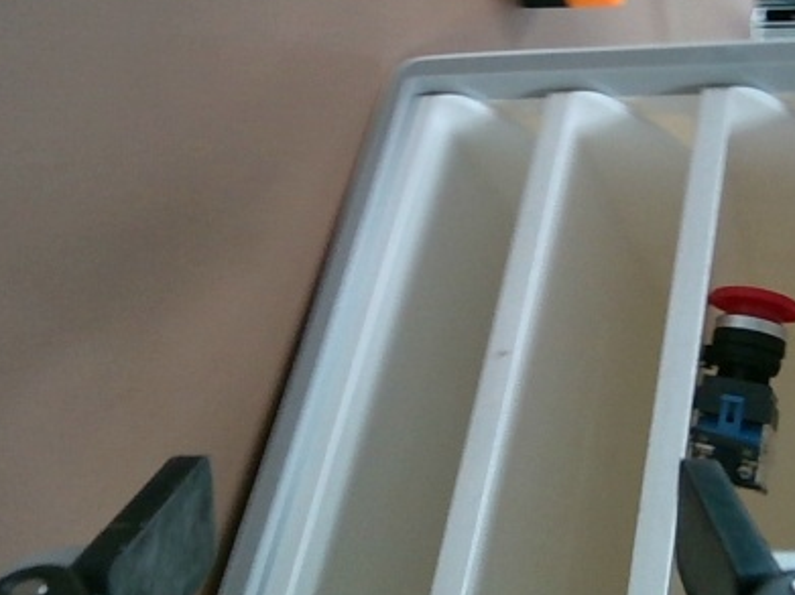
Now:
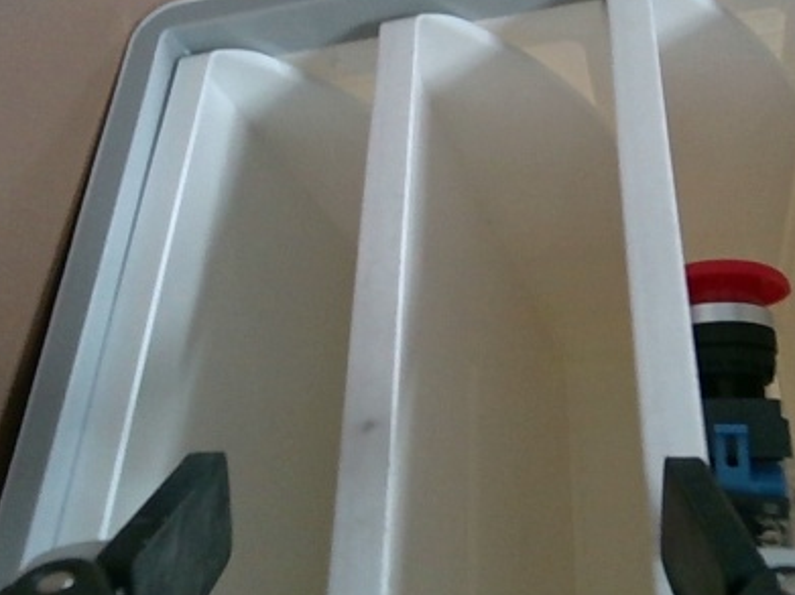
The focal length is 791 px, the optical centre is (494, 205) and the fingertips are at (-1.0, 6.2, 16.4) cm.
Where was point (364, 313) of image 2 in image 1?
[510, 287]
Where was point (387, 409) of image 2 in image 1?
[515, 346]
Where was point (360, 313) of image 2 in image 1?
[507, 287]
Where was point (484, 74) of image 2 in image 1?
[619, 130]
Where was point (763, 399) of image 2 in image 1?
[765, 384]
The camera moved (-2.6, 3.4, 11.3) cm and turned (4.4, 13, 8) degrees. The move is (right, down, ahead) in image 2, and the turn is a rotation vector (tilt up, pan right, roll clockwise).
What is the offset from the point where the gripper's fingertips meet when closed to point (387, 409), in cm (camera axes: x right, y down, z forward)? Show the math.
Same point in image 1: (515, 346)
Lens distortion: small
Corrected for the turn = (515, 346) rotated by (-4.4, -13, -8) degrees = (357, 421)
Shift in x = 357 - 387 = -30 px
Pixels from centre = 357 - 494 = -137 px
Depth = (focal length * move right - pixels from centre * move ahead) / shift = (791 * (-2.6) - (-137) * 11.3) / (-30) = (-2056.6 - (-1548.1)) / (-30) = -508.5 / (-30) = 16.9 cm
Right of the camera = (x - centre x) * depth / focal length = (387 - 494) * 16.9 / 791 = -2.3 cm
Down from the camera = (y - centre y) * depth / focal length = (409 - 205) * 16.9 / 791 = 4.4 cm
From the fingertips = (right, down, depth) - fingertips = (-2.3, 4.4, 16.9) - (-1.0, 6.2, 16.4) = (-1.3, -1.8, 0.5) cm
Between the fingers? maybe
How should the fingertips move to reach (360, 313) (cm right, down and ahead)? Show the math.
Same point in image 1: (507, 287)
Lens distortion: small
Corrected for the turn = (507, 287) rotated by (-4.4, -13, -8) degrees = (341, 362)
Shift in y = 362 - 313 = 49 px
Pixels from centre = 362 - 205 = 157 px
Depth = (focal length * move down - pixels from centre * move ahead) / shift = (791 * 3.4 - 157 * 11.3) / 49 = (2689.4 - 1774.1) / 49 = 915.3 / 49 = 18.7 cm
Right of the camera = (x - centre x) * depth / focal length = (360 - 494) * 18.7 / 791 = -3.2 cm
Down from the camera = (y - centre y) * depth / focal length = (313 - 205) * 18.7 / 791 = 2.6 cm
From the fingertips = (right, down, depth) - fingertips = (-3.2, 2.6, 18.7) - (-1.0, 6.2, 16.4) = (-2.2, -3.6, 2.3) cm
Between the fingers? no
